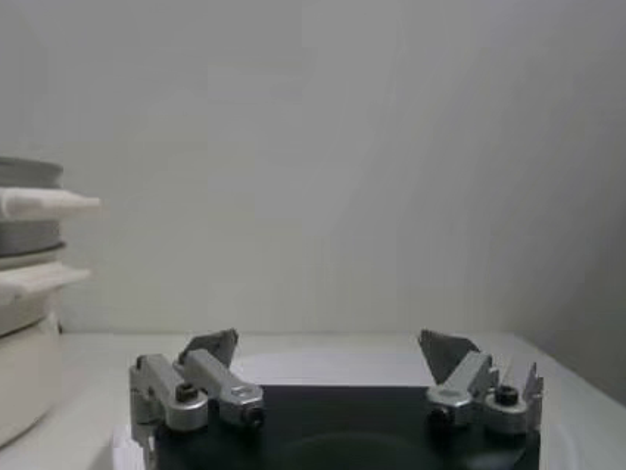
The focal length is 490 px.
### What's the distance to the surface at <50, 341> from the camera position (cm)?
41.5 cm

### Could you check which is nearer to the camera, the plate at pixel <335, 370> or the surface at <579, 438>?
The surface at <579, 438>

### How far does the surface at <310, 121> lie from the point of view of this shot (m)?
0.683 m

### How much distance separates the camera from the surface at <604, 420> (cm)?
42.0 cm

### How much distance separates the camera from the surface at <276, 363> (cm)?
53.0 cm

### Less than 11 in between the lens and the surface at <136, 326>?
No

